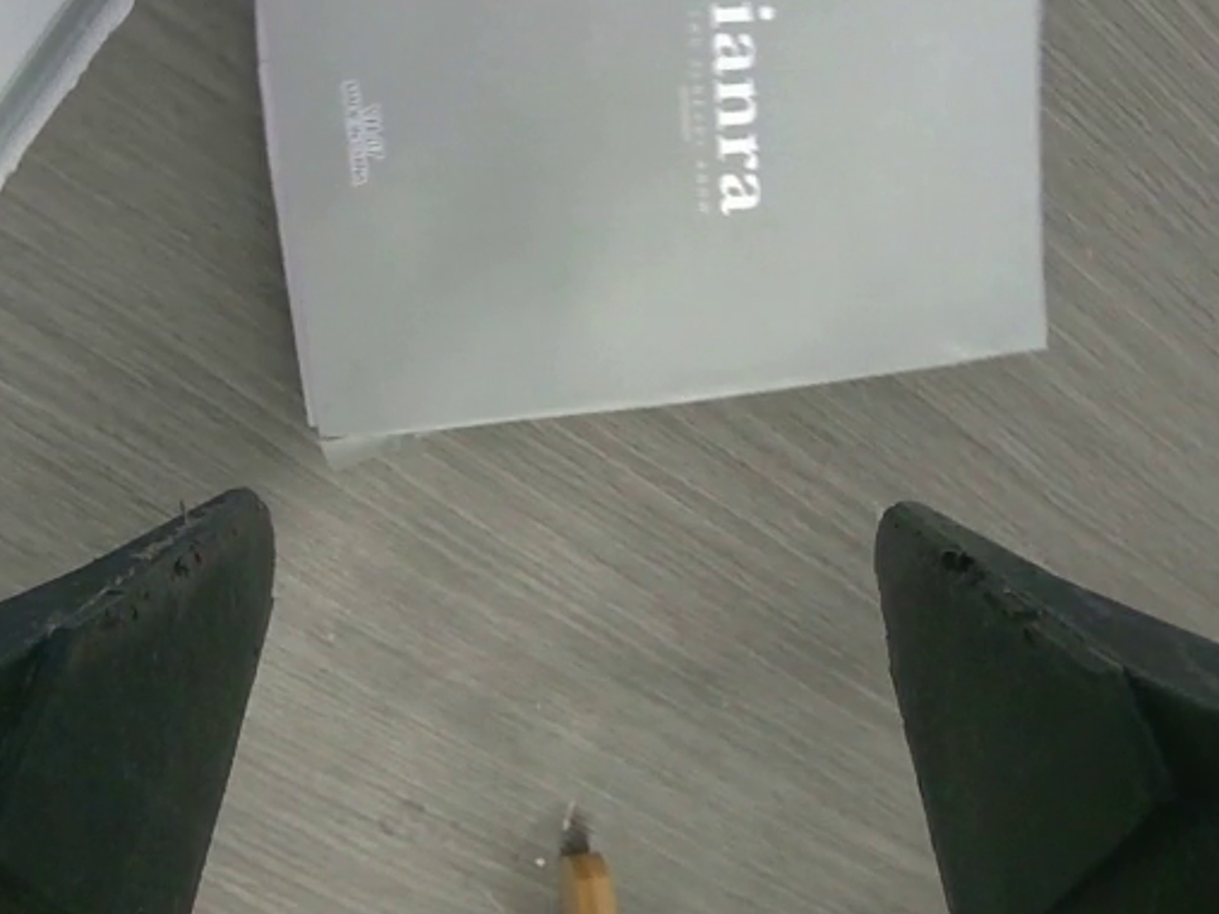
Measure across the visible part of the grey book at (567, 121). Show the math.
True span ≈ 22.0 cm
Opposite edges: (266, 123), (1036, 120)
Span in the image = √((1036 - 266)² + (123 - 120)²) = 770 px
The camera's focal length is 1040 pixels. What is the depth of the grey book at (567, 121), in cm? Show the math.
Distance = focal length · true span / span in the image = 1040 · 22.0 / 770 = 29.7 cm
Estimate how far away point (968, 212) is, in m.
0.31
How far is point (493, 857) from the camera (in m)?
0.33
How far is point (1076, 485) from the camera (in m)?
0.38
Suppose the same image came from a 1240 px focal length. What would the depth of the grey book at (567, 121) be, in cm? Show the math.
Distance = focal length · true span / span in the image = 1240 · 22.0 / 770 = 35.4 cm
